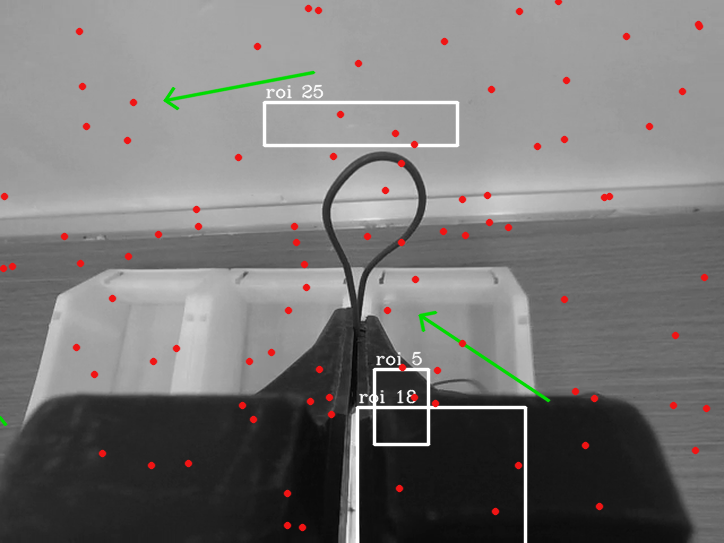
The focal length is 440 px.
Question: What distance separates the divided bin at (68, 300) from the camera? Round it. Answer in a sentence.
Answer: By my estimate, the divided bin at (68, 300) is 0.35 meters from the camera.

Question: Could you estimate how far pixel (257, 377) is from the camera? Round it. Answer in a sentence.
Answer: Pixel (257, 377) has a depth from the camera of 0.39 meters.

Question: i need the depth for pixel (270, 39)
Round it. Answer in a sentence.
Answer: From where the picture was taken, pixel (270, 39) is about 0.27 meters away.

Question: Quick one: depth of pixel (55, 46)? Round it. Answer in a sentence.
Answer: The estimated depth of pixel (55, 46) from the camera is 0.28 meters.

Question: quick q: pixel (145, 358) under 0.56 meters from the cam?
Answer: Yes

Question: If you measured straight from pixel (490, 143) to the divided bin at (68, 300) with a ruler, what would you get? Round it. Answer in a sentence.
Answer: A straight line from pixel (490, 143) to the divided bin at (68, 300) would be 0.37 meters long.

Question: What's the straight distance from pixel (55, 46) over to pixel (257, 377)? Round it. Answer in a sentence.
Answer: The distance of pixel (55, 46) from pixel (257, 377) is about 0.28 meters.

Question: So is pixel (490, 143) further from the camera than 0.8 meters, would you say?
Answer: No

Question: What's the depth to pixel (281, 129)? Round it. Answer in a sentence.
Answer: From the lens, pixel (281, 129) is about 0.35 meters away.

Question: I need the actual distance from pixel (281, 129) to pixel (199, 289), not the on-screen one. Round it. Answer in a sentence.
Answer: The actual distance between pixel (281, 129) and pixel (199, 289) is close to 0.14 meters.

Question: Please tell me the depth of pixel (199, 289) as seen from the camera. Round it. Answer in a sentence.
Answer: Looking through the camera, pixel (199, 289) is about 0.35 meters away.

